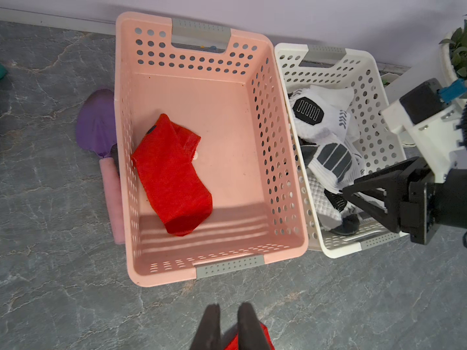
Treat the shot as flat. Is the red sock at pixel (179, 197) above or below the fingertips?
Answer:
In the shot, the red sock at pixel (179, 197) is above the fingertips.
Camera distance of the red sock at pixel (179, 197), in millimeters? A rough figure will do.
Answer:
304 mm or so.
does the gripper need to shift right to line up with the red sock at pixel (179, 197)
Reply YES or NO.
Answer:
NO.
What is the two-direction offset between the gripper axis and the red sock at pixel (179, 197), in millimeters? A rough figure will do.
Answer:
Shift 62 mm left and 54 mm down.
